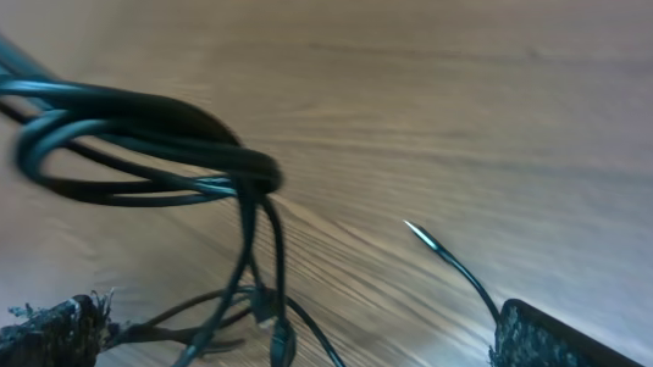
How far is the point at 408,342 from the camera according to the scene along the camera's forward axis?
0.297m

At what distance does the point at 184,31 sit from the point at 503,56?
55.9 centimetres

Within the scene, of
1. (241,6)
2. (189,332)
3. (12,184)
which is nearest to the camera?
(189,332)

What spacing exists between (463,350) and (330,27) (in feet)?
1.348

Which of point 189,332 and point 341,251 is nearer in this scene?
point 341,251

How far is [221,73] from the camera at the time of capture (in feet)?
1.902

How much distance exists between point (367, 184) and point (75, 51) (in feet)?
2.581

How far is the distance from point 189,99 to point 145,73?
17.7 centimetres

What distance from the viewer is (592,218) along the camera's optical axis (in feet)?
0.934

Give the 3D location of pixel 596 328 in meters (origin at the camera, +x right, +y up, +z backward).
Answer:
(0.167, -0.090, -0.255)

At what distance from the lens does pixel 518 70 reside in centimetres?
36.7

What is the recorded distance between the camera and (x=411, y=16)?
0.462 meters

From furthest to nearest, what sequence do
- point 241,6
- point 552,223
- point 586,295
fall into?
point 241,6
point 552,223
point 586,295

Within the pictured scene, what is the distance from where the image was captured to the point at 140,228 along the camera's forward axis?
19.26 inches

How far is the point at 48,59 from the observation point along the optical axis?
780mm

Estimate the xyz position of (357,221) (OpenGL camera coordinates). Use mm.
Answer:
(27, -34, -363)

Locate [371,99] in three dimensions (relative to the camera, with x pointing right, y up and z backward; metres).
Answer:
(0.048, 0.091, -0.427)

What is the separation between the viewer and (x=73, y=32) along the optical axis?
805mm

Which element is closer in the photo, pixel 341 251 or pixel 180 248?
pixel 341 251

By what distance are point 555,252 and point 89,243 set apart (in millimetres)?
537

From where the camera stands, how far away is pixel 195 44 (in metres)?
0.659

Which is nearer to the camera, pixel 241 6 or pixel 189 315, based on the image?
pixel 189 315

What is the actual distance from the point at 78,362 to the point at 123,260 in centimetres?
44.4
